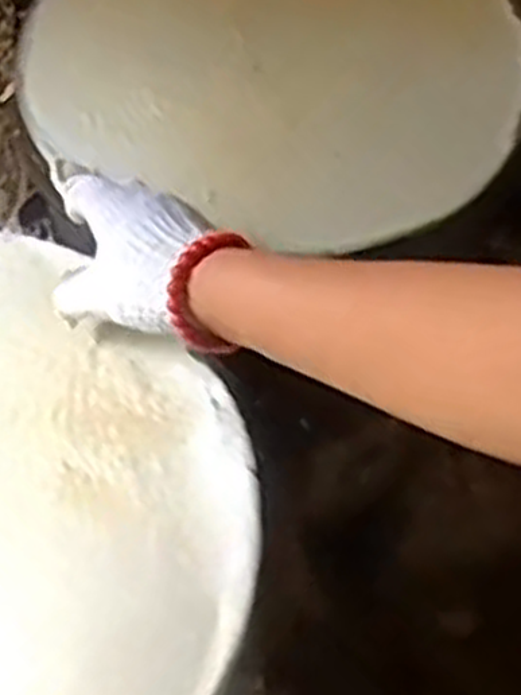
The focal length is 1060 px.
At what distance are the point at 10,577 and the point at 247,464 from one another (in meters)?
0.138

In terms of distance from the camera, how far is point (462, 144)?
2.403 ft

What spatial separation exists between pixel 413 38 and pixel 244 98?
0.441ft

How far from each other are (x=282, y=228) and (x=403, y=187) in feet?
0.295

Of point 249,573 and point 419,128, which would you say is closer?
point 249,573

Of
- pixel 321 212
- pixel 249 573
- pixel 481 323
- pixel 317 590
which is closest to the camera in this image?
pixel 481 323

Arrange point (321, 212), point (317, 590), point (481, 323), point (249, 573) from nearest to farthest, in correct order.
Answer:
point (481, 323)
point (249, 573)
point (321, 212)
point (317, 590)

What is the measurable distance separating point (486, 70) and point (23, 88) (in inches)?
13.14

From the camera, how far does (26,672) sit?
1.780ft

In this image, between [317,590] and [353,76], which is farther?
[317,590]

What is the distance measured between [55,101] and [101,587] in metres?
0.358

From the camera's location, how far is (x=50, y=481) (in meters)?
0.578

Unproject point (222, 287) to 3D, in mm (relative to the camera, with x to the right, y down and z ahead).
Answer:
(-18, -28, 498)

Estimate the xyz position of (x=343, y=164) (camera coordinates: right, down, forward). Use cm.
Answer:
(5.7, -12.4, 71.6)

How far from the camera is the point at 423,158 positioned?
2.369 feet

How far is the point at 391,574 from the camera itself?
1.450 metres

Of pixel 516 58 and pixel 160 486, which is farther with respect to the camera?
pixel 516 58

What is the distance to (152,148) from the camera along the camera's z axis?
71.9 centimetres

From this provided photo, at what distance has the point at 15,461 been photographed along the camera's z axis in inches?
23.00

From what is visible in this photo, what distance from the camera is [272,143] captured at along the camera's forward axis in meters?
0.715

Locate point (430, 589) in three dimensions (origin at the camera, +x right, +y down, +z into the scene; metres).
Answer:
(0.227, 0.322, 1.440)

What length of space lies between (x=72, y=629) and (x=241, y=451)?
0.414ft

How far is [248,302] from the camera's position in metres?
0.490
